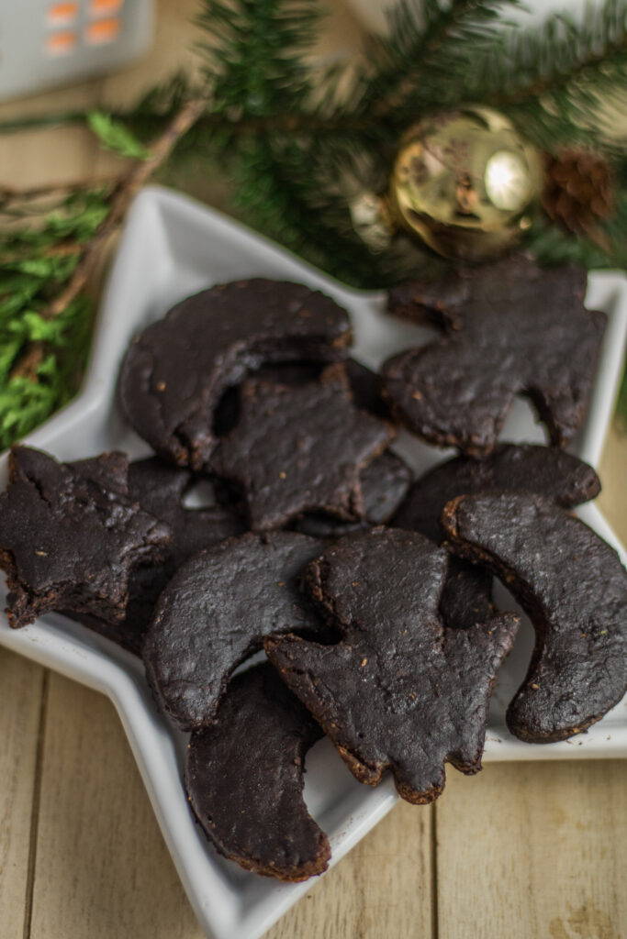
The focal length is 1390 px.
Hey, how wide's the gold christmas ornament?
39 mm

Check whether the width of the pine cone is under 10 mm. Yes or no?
No

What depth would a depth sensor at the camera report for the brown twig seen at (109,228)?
378 mm

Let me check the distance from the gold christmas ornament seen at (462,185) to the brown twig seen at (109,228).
97 mm

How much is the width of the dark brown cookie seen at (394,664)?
52 mm

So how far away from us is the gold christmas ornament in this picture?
350 mm

